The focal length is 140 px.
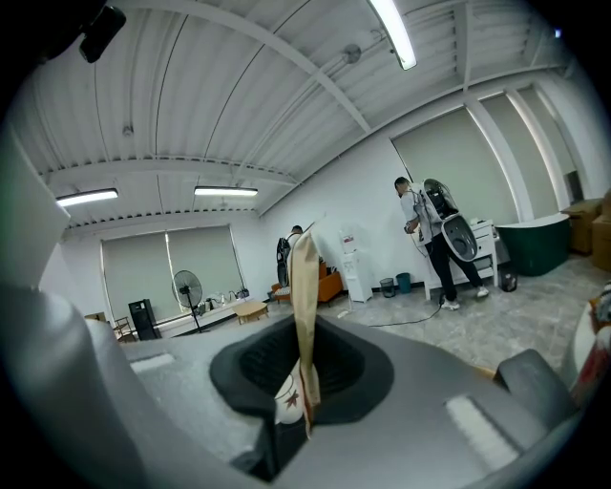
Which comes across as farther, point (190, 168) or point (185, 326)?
point (185, 326)

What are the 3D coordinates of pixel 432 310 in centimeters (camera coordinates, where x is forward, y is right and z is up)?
(132.6, 153.0, -79.8)

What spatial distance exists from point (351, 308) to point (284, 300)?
2.21 metres

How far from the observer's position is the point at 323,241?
10.770 ft

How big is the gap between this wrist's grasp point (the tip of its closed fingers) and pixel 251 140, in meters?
2.57

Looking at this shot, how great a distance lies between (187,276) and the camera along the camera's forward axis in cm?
254.1

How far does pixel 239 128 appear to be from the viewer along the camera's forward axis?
1.56 metres

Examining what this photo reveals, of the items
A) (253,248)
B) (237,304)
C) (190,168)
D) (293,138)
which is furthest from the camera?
(253,248)

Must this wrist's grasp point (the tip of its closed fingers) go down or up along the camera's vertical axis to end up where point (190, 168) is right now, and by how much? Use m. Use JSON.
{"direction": "up", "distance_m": 1.223}

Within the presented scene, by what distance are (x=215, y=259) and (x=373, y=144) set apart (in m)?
4.67

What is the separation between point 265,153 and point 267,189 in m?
1.42

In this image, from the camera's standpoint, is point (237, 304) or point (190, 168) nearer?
point (190, 168)

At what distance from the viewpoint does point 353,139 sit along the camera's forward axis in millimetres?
2258

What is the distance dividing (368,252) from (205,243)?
161.82 inches

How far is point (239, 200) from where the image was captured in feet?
12.02

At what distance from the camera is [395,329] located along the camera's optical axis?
4.364ft

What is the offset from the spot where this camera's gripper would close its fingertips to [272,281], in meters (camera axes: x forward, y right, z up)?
(4.522, -1.115, -1.146)

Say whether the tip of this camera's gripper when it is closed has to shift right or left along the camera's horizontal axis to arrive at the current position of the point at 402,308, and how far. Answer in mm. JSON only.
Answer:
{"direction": "right", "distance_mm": 1318}

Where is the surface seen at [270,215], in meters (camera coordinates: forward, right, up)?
(4.499, -1.149, 0.951)

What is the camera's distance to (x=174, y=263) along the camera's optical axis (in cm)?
287.2

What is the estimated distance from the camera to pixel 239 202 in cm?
384.5

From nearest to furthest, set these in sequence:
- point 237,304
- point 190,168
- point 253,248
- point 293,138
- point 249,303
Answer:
point 190,168 → point 293,138 → point 249,303 → point 237,304 → point 253,248

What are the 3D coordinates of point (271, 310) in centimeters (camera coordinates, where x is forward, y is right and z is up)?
(329.7, -85.2, -160.8)

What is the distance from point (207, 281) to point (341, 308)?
11.253 feet

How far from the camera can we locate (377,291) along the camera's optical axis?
8.357 ft

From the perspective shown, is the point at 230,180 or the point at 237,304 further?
the point at 237,304

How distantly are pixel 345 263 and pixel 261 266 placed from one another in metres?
2.94
